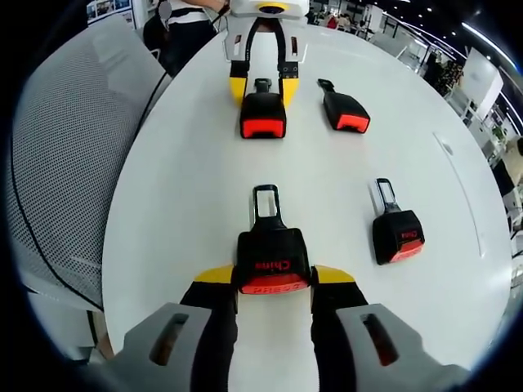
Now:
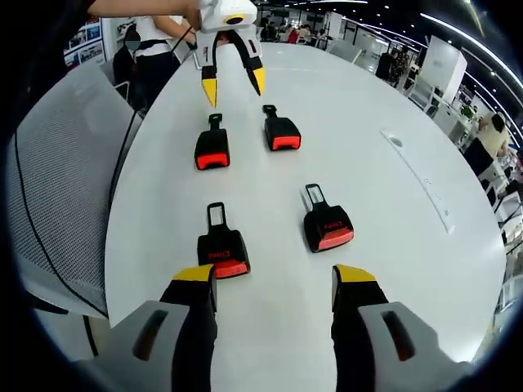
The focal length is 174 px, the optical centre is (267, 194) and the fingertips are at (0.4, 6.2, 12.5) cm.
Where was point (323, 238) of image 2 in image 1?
[399, 250]
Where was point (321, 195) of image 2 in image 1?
[392, 194]
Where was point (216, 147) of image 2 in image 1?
[268, 112]
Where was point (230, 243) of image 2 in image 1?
[290, 248]
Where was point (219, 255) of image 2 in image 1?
[273, 265]
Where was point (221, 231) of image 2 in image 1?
[273, 228]
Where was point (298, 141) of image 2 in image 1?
[366, 124]
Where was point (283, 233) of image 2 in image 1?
[349, 236]
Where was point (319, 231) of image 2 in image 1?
[396, 241]
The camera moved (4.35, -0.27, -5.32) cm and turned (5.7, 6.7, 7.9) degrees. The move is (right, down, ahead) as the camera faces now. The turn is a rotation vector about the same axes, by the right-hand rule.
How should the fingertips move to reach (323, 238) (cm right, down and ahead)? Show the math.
Match in image 1: (399, 250)
Lens distortion: too large to triangulate
Estimated depth ≈ 16.9 cm
Right of the camera ≈ 5.8 cm
Down from the camera ≈ 4.5 cm
Offset = (right, down, depth) - fingertips = (5.8, 4.5, 16.9) - (0.4, 6.2, 12.5) = (5.4, -1.7, 4.4) cm
Is that point where the fingertips would close? no
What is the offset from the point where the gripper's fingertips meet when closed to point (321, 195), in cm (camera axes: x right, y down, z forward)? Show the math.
Match in image 1: (392, 194)
Lens distortion: too large to triangulate
Estimated depth ≈ 22.2 cm
Right of the camera ≈ 7.2 cm
Down from the camera ≈ 0.1 cm
Offset = (right, down, depth) - fingertips = (7.2, 0.1, 22.2) - (0.4, 6.2, 12.5) = (6.8, -6.1, 9.7) cm
Is that point where the fingertips would close? no
